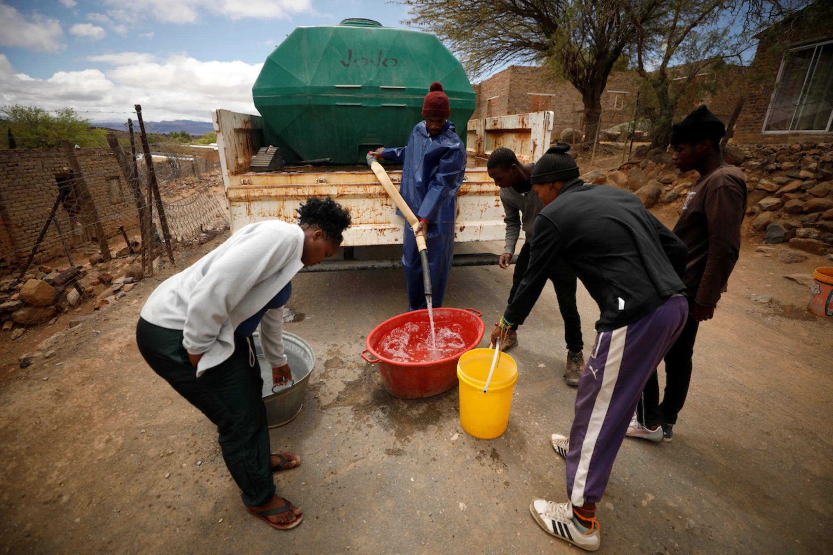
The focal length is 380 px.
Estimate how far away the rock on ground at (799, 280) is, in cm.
432.4
